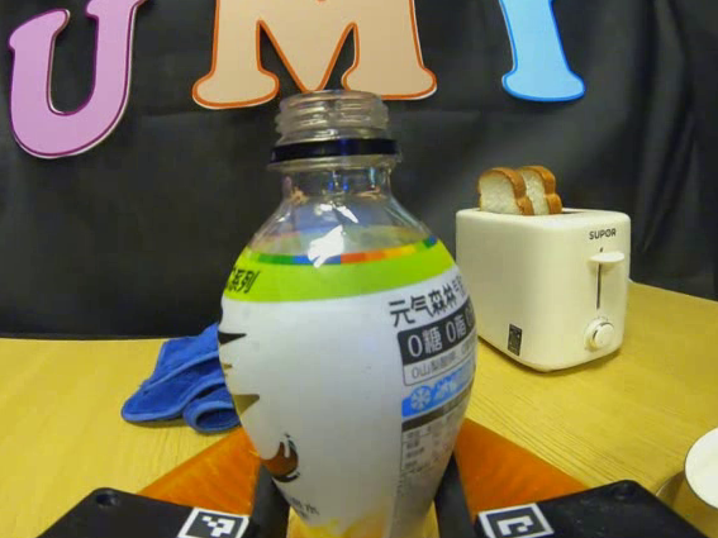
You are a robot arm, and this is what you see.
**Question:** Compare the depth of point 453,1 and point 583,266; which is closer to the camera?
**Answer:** point 583,266

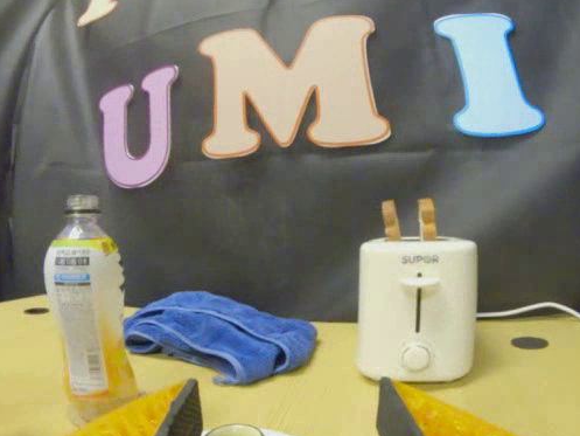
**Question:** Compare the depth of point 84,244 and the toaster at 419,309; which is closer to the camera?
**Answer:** point 84,244

